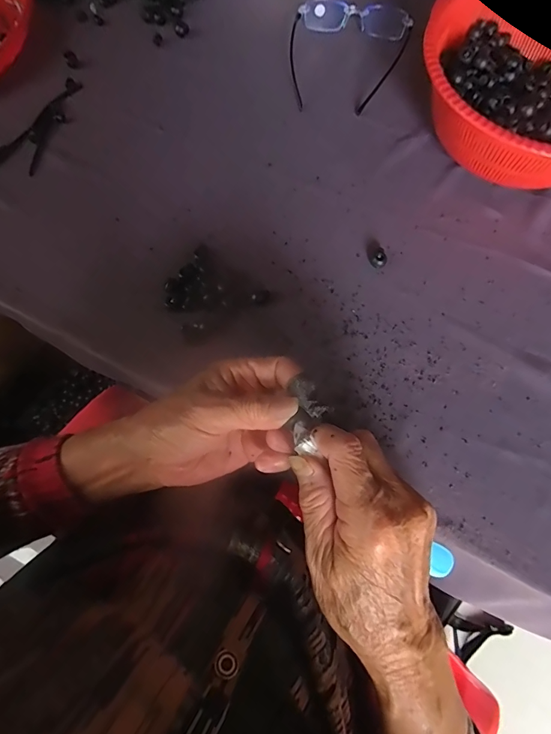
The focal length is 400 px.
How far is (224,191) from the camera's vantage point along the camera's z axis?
1.404 ft

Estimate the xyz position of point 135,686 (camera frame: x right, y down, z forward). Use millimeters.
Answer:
(-69, 158, 196)

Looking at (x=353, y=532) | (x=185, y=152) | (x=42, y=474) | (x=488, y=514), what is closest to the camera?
(x=353, y=532)

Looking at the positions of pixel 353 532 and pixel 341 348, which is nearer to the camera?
pixel 353 532

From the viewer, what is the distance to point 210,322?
14.71 inches

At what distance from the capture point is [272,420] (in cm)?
23.6

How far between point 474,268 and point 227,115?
0.319 m

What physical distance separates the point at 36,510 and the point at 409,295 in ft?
1.164

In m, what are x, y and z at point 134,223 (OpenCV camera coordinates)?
(-0.146, -0.149, 0.419)

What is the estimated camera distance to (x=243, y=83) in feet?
1.549

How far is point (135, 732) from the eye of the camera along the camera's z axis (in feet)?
0.600

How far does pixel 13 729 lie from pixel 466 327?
40.3 centimetres

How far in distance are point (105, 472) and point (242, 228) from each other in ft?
0.883

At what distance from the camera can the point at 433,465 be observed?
0.340 m

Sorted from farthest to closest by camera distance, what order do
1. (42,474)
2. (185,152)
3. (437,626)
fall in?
1. (185,152)
2. (42,474)
3. (437,626)

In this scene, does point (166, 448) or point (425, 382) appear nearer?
point (166, 448)

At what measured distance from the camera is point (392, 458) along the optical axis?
13.49 inches

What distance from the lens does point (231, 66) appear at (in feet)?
1.574

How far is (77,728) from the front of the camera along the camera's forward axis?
17.2 cm

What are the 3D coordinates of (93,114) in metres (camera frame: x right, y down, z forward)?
(-0.209, -0.289, 0.463)

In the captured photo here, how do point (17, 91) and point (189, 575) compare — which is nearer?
point (189, 575)

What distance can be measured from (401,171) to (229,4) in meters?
0.328

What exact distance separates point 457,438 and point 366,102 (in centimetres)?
37.6
